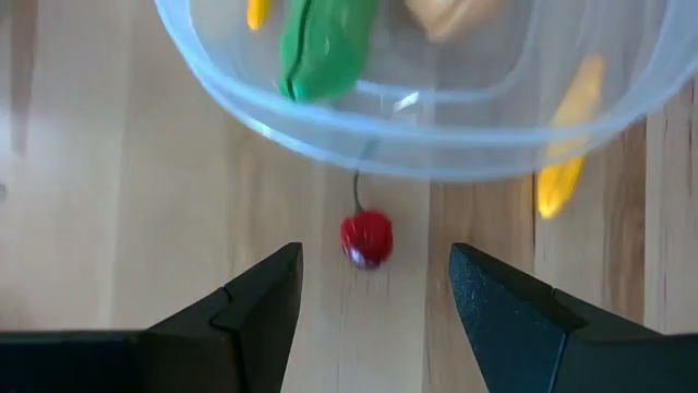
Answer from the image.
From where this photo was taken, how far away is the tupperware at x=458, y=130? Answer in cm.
14.6 cm.
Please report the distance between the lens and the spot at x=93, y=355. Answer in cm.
3.5 cm.
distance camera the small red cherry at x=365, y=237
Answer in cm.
13.4 cm.
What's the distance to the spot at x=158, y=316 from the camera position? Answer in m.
0.151 m.
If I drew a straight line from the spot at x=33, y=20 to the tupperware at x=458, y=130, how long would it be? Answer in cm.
19.5 cm.
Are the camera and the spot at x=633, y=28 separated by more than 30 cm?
No.
